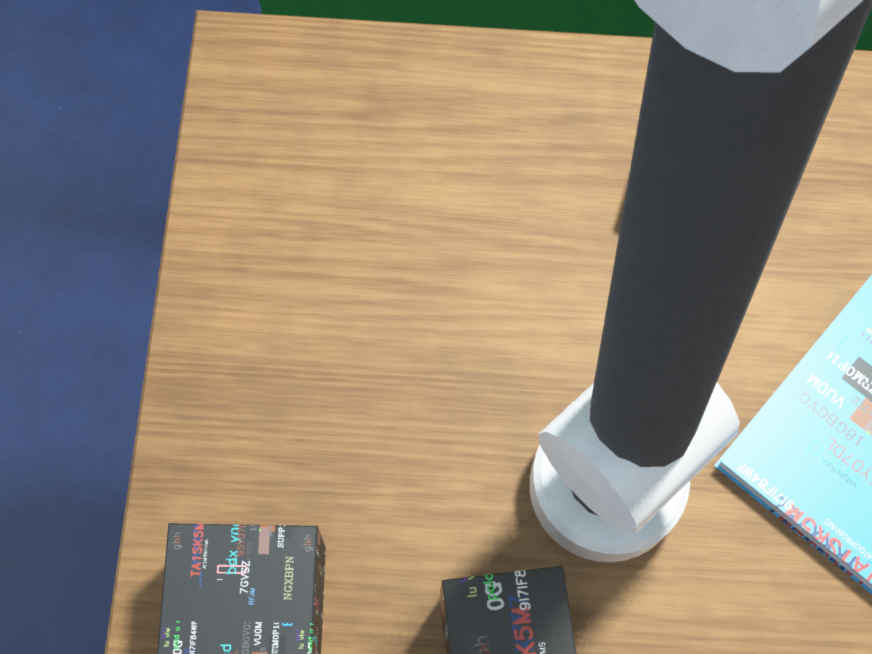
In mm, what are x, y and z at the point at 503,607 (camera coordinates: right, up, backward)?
(34, -142, -652)

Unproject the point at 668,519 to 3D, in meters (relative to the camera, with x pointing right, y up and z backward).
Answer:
(0.128, -0.106, -0.709)

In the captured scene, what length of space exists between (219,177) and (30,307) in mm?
1056

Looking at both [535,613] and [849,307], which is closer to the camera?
[535,613]

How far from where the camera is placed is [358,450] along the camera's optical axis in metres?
0.756

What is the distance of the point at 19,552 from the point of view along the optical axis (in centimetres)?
166.6

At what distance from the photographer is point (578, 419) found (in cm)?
61.3

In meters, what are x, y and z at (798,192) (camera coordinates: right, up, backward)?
(0.229, 0.085, -0.816)

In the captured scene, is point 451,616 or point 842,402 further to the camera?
point 842,402

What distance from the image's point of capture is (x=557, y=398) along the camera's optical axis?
2.520 feet

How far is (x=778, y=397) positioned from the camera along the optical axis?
75.5 cm

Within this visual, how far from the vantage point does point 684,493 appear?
0.716 m

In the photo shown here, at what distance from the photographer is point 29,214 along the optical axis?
1.825 metres

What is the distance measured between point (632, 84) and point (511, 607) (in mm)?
365

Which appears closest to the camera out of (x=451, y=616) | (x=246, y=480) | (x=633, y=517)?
(x=633, y=517)

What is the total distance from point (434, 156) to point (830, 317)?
0.264m

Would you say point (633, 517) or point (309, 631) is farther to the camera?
point (309, 631)

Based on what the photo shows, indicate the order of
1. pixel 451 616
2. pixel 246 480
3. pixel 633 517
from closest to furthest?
pixel 633 517 → pixel 451 616 → pixel 246 480

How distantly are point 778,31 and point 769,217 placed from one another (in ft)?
0.415

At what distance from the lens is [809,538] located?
741mm

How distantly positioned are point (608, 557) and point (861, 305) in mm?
220

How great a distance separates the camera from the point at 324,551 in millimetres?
726

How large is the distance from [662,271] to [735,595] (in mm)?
367
